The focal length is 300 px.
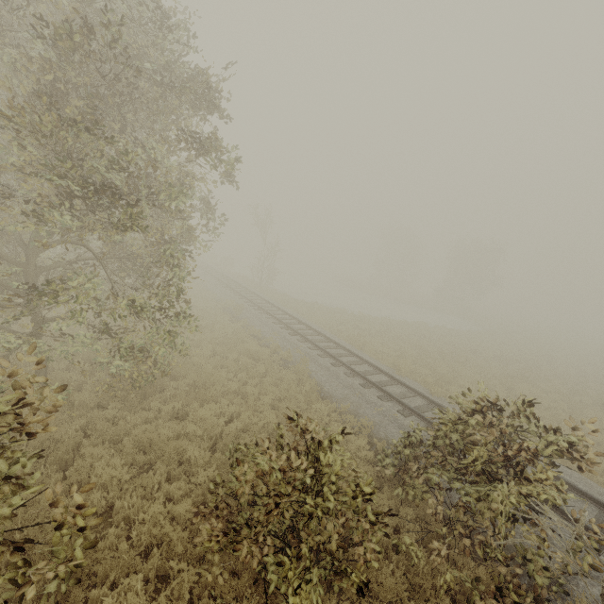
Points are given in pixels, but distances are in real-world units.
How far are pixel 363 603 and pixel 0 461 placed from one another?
572 cm

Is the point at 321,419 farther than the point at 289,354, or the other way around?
the point at 289,354

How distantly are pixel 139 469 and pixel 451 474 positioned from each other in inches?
270

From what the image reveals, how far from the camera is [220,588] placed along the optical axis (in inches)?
198

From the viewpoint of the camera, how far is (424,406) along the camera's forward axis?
37.6 feet

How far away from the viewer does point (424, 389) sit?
1372 cm

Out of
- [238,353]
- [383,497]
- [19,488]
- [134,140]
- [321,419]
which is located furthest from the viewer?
[238,353]

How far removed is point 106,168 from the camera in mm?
5020

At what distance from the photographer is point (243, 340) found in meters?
15.7

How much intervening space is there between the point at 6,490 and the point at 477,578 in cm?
721

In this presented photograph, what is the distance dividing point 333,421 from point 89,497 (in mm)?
6885

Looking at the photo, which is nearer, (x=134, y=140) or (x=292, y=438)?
(x=134, y=140)

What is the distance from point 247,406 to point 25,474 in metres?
6.45

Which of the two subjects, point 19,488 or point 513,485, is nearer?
point 19,488

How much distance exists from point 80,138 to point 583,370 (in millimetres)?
33251

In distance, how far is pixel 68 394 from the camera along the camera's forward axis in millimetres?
8047

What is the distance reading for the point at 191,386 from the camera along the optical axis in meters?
10.7

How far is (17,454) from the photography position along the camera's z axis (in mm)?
4168

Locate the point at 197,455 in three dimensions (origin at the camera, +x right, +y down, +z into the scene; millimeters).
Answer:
(-2393, 3519, 6930)

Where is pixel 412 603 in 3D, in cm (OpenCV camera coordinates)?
(189, 515, 516)

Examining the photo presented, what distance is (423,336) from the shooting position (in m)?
24.5

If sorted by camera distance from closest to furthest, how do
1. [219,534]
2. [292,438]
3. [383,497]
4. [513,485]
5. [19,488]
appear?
[19,488], [219,534], [513,485], [383,497], [292,438]
